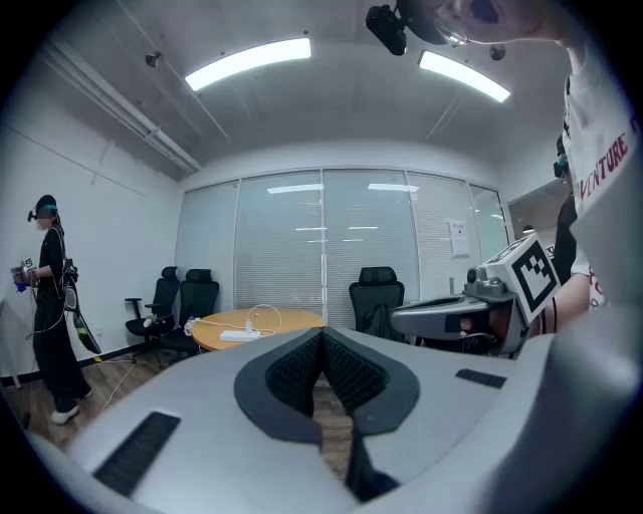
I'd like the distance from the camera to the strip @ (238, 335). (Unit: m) 0.71 m
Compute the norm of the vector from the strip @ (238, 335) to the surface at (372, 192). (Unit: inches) 72 in
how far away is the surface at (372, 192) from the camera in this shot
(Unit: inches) 65 in
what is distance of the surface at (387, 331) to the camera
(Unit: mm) 1050 mm
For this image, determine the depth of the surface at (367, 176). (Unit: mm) 1673 mm
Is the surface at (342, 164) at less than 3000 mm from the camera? yes
